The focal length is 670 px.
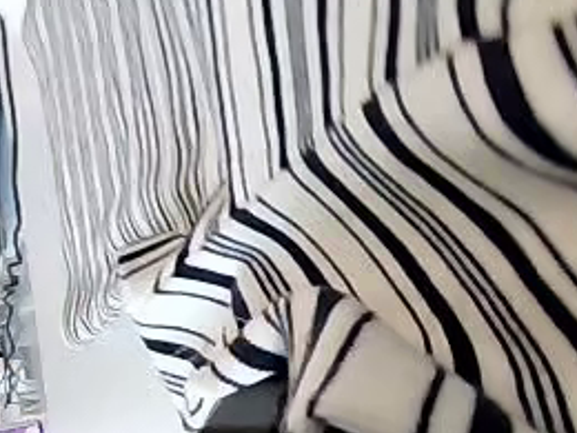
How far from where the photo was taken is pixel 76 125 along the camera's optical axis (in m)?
0.349

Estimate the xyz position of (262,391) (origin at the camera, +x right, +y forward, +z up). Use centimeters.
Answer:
(-0.3, 8.2, -2.2)

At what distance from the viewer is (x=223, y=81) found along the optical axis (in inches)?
7.29

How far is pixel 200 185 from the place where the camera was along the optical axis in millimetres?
201

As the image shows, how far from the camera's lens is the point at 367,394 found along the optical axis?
7.4cm

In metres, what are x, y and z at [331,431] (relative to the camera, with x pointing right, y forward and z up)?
(0.005, 0.072, -0.024)

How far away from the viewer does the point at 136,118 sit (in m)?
0.260

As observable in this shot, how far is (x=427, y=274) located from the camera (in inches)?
4.05

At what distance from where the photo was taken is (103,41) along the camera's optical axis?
291 millimetres

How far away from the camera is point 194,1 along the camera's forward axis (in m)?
0.201

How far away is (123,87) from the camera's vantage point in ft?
0.892

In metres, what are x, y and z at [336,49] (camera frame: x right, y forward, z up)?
(0.009, 0.137, 0.031)
